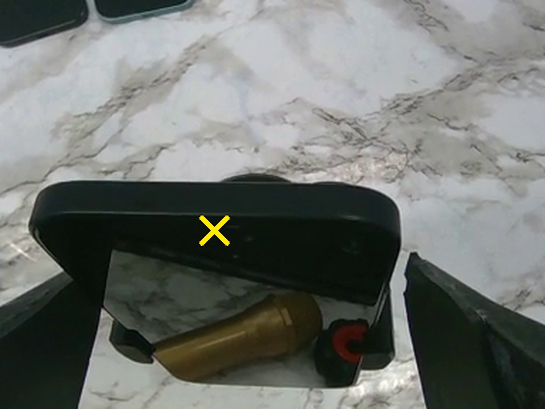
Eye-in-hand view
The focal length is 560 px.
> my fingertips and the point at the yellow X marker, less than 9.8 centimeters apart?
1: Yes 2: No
1: Yes
